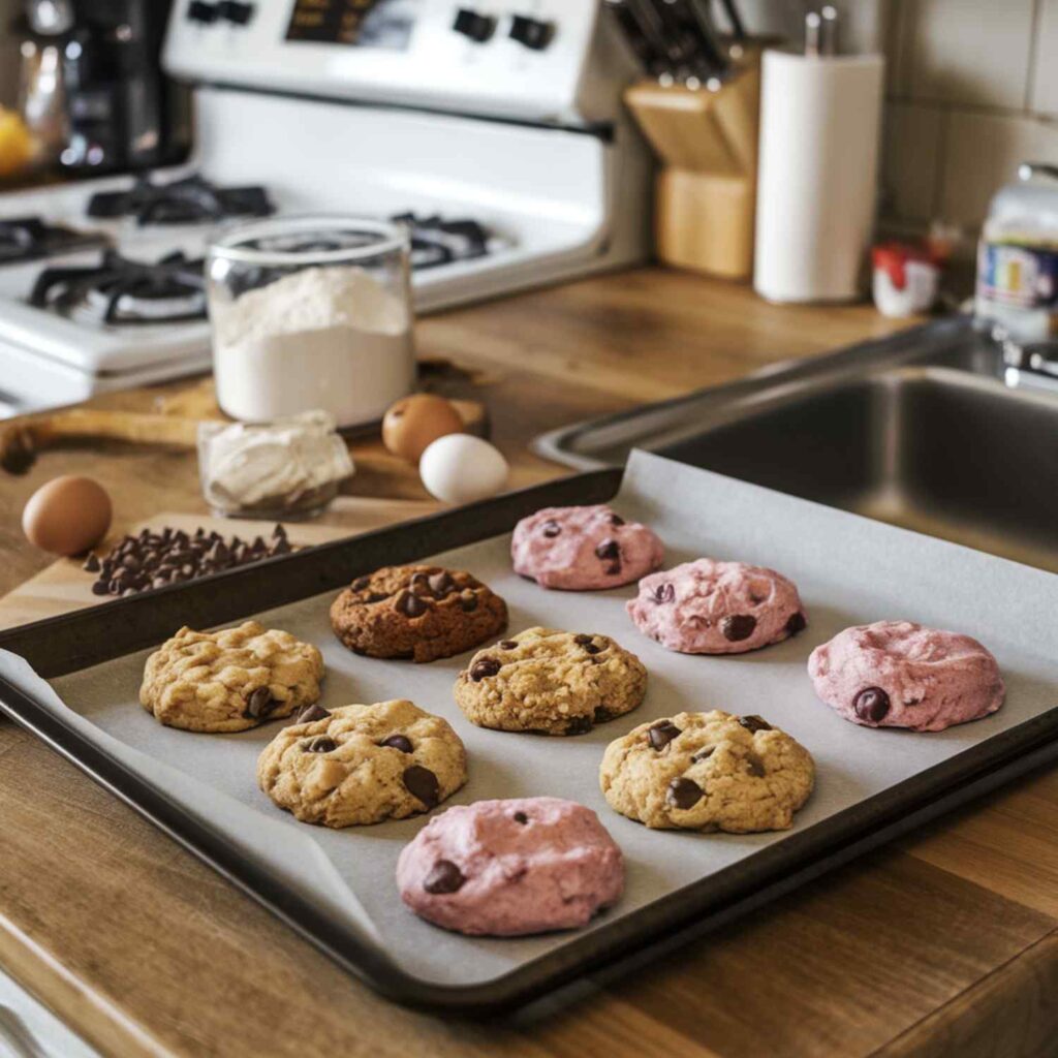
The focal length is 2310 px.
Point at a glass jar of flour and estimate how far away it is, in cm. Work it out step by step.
Location: (310, 317)
Opposite edges: (213, 333), (409, 305)
Size in the image = √((409 - 213)² + (333 - 305)²) = 198 px
Actual size ≈ 14.2 cm
Depth = focal length · actual size / size in the image = 2310 · 14.2 / 198 = 165.7 cm
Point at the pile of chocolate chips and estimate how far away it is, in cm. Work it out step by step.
Location: (175, 559)
Opposite edges: (86, 571), (289, 541)
Size in the image = √((289 - 86)² + (571 - 541)²) = 205 px
Actual size ≈ 12.8 cm
Depth = focal length · actual size / size in the image = 2310 · 12.8 / 205 = 144.2 cm
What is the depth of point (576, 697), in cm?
125.8
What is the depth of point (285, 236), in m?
1.738
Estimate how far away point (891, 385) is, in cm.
175.4
